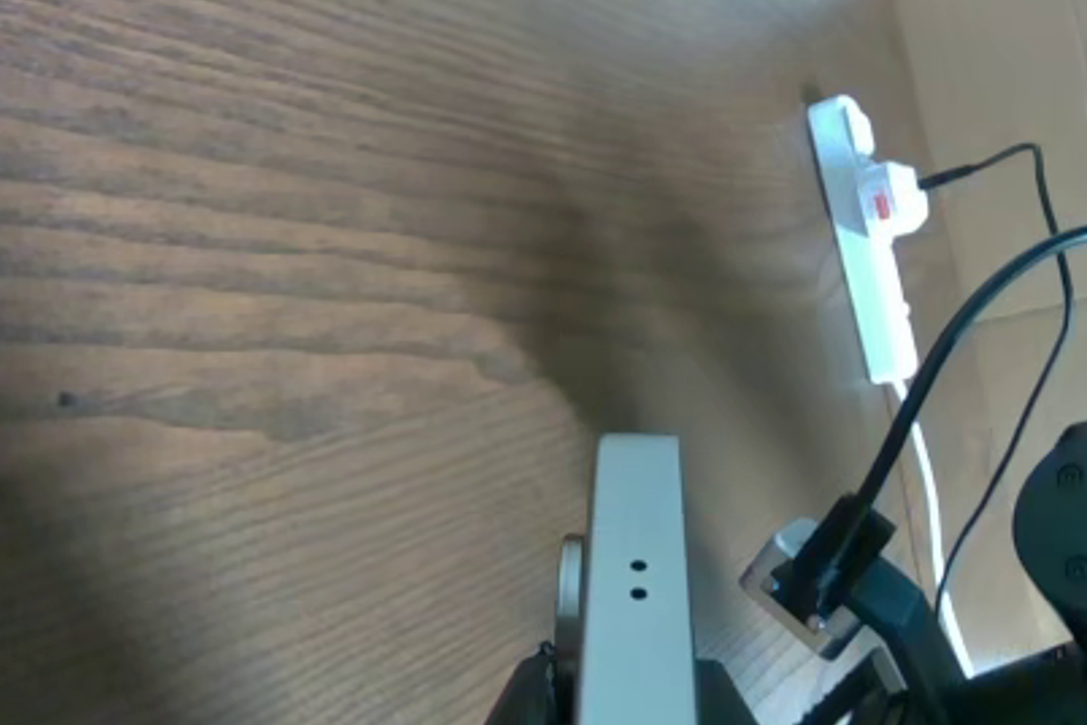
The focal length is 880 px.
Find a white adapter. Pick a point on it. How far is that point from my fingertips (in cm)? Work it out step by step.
Where the fingertips would meet: pixel (641, 707), depth ≈ 9.5 cm
White adapter: pixel (874, 196), depth ≈ 60.9 cm
Forward = object depth - fingertip depth = 60.9 - 9.5 = 51.4 cm
Right of the fingertips ≈ 15.6 cm
Down from the fingertips ≈ -17.2 cm
Straight-line distance = √(forward² + right² + down²) = √(51.4² + 15.6² + (-17.2)²) = 56.4 cm
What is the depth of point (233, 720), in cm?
19.1
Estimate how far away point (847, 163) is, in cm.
62.3
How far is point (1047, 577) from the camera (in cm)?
19.9
